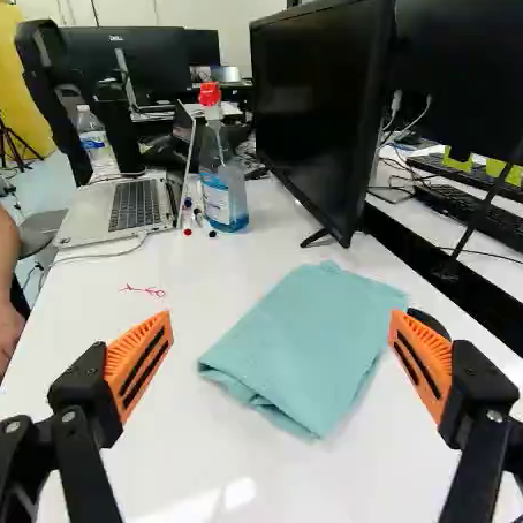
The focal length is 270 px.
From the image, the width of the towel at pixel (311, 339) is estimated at 0.175 m.
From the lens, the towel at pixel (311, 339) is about 0.344 m away.
